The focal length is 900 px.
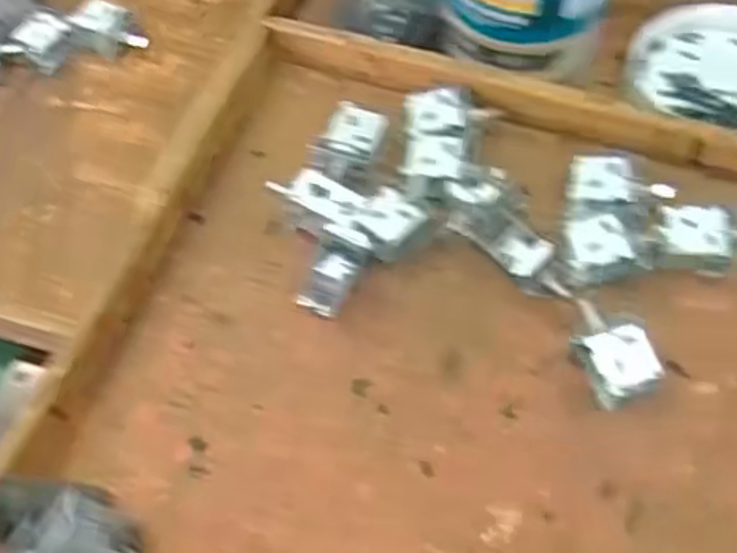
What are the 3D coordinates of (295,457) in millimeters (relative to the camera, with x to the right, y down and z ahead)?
(-39, 96, 479)

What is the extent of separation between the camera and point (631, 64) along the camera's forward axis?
1.992ft

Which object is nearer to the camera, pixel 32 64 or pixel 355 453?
pixel 355 453

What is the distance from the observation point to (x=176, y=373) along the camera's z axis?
49.8 centimetres

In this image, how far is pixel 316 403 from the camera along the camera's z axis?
0.49 m

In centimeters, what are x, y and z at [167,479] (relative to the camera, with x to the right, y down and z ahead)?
(-10.6, 10.7, 47.2)

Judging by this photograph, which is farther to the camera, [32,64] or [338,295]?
[32,64]

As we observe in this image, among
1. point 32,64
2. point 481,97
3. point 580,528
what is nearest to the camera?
point 580,528

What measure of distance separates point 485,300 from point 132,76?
316 millimetres

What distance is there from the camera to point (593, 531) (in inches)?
17.91

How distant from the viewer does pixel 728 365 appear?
0.48 metres

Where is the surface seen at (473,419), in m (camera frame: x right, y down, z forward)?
(0.056, 0.076, 0.483)

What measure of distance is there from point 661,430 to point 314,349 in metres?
0.19

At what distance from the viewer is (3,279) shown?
0.56 metres

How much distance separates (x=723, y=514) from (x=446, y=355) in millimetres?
158

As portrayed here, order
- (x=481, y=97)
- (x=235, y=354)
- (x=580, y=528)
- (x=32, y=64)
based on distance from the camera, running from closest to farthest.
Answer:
1. (x=580, y=528)
2. (x=235, y=354)
3. (x=481, y=97)
4. (x=32, y=64)

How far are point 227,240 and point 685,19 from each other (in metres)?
0.35

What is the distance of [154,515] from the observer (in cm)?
46.3

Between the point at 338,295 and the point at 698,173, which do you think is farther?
the point at 698,173

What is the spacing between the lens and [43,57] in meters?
0.64

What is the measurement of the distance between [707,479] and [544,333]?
4.30 inches

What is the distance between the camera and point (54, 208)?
591 millimetres

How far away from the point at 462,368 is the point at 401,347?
0.04 metres
